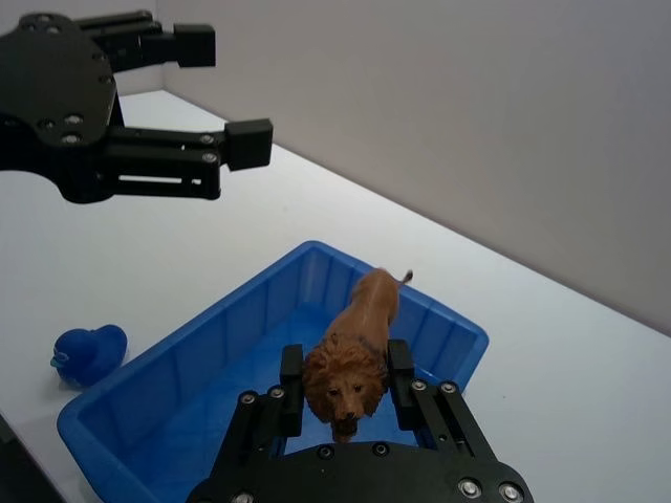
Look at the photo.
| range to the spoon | spoon not visible |
| d_depth(the surface at (136, 88), the surface at (61, 223)) | 32.4 cm |
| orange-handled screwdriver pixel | can't see any orange-handled screwdriver |
| orange-brown lion doll in view | 1 |
| the surface at (330, 137) z-depth | 64.3 cm |
